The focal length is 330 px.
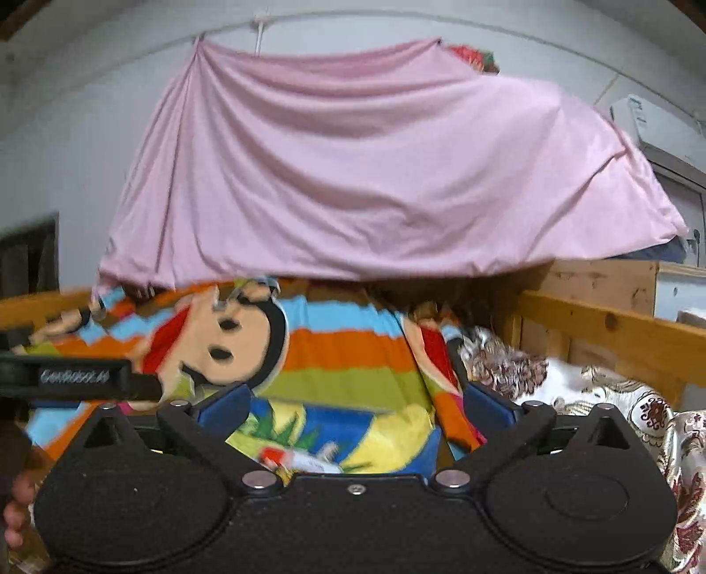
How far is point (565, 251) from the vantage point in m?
0.533

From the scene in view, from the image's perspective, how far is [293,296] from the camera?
66.1cm

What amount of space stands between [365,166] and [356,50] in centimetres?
68.7

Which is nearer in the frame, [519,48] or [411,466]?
[411,466]

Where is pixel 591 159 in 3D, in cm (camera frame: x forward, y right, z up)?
(52.1, 50.2, 31.3)

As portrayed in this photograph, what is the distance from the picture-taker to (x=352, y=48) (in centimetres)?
95.0

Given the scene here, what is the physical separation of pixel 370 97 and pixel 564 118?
0.461 meters

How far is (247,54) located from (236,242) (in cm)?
75.2

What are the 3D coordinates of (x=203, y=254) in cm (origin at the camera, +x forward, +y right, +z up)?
(79.2, -39.8, 13.4)

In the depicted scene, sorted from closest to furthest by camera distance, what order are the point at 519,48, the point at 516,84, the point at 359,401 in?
the point at 359,401 < the point at 516,84 < the point at 519,48

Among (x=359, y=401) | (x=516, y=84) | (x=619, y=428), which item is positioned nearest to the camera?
(x=619, y=428)

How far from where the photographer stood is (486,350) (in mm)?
565

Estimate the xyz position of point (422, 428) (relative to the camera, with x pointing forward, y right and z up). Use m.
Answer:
(0.373, 0.079, -0.147)

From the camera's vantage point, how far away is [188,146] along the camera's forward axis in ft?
2.896

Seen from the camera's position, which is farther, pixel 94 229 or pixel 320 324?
pixel 94 229

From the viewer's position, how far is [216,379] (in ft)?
1.651

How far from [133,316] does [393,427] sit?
2.018ft

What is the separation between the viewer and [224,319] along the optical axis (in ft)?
1.968

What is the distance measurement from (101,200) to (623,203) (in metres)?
1.709

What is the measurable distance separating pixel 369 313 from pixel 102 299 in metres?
0.720

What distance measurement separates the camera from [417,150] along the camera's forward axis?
64.1 cm

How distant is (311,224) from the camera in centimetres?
72.7

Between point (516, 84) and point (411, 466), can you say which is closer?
point (411, 466)
